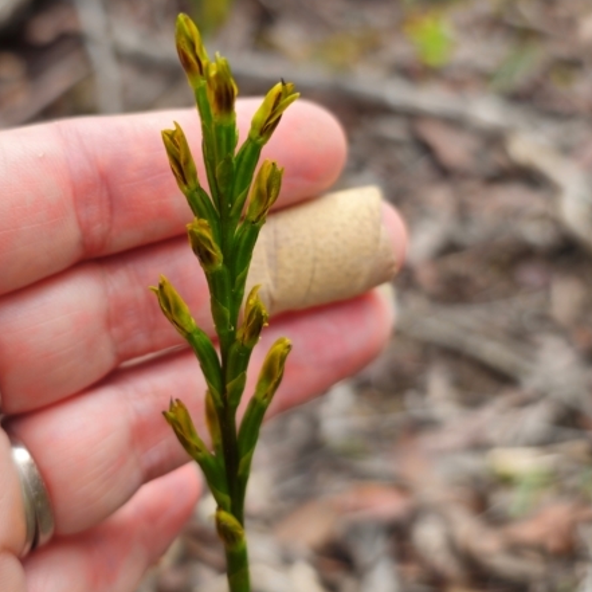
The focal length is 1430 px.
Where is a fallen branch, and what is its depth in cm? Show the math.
Position in the image: (349, 87)
Edge pixels: (116, 43), (538, 120)
Apparent size = √((538 − 116)² + (120 − 43)²) = 429 px
Physical size ≈ 26.9 cm
Distance = focal length × physical size ÷ apparent size = 1430 × 26.9 ÷ 429 = 89.7 cm
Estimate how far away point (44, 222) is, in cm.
59.2
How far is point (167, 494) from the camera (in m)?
0.64
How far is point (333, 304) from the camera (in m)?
0.64
